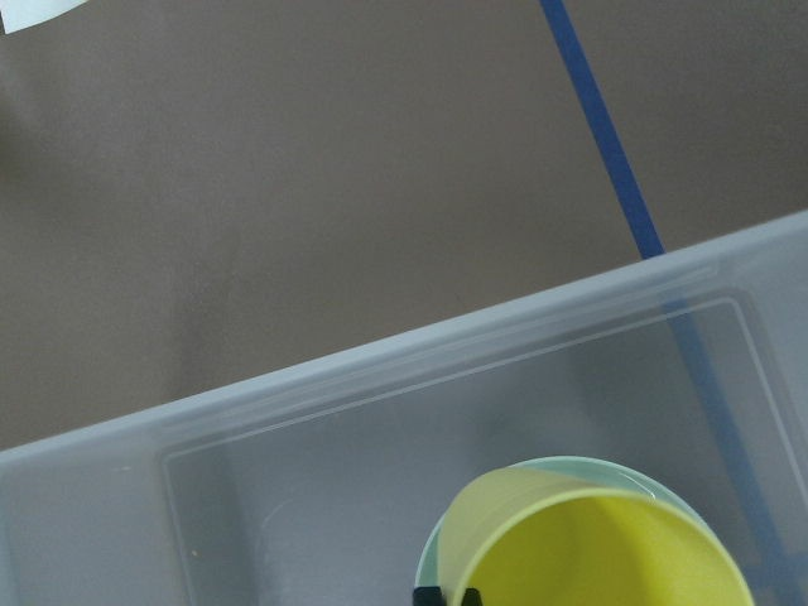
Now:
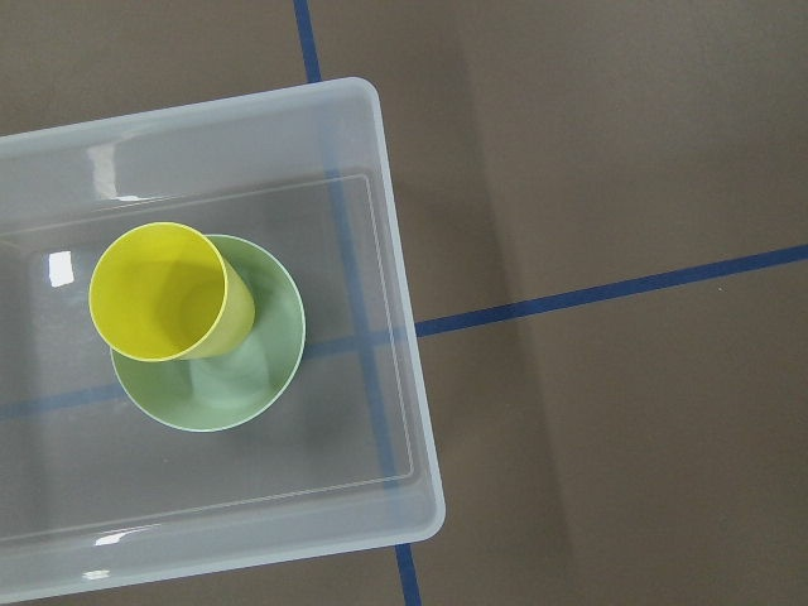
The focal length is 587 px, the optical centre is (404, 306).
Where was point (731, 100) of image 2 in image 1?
out of view
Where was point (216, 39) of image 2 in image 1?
[454, 125]
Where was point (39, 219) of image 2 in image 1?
[255, 421]
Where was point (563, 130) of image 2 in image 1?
out of view
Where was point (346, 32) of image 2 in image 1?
[654, 76]
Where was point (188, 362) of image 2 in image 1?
out of view
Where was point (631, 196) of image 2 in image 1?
out of view
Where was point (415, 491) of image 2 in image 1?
out of view
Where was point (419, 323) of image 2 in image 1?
out of view
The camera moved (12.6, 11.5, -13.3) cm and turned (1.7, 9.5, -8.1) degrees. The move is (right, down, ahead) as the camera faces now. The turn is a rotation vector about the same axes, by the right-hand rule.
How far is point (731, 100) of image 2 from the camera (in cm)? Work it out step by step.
In image 1: out of view, so can't triangulate
Depth ≈ 41.2 cm
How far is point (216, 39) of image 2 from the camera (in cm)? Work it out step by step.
In image 1: (454, 125)
Lens distortion: small
Corrected for the turn = (454, 125) rotated by (-1.7, -9.5, 8.1) degrees = (380, 146)
Parallax in x = 380 − 216 = 164 px
Pixels from centre = 380 − 404 = -24 px
Depth = (focal length × move right − pixels from centre × move ahead) ÷ parallax = (587 × 12.6 − (-24) × (-13.3)) ÷ 164 = (7396.2 − 319.2) ÷ 164 = 7077 ÷ 164 = 43.2 cm
